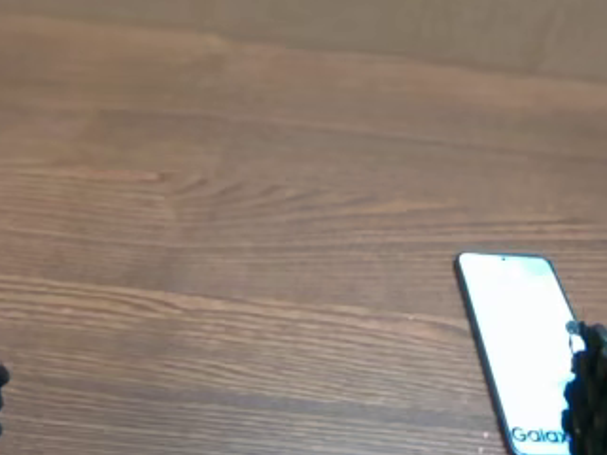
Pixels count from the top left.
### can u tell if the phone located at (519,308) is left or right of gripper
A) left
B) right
B)

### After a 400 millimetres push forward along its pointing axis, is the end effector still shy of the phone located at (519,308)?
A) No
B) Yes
A)

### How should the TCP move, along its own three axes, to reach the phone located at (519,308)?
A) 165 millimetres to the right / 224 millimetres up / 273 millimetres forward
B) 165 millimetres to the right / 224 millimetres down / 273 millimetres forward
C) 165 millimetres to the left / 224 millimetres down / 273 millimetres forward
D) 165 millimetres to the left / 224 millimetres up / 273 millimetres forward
B)

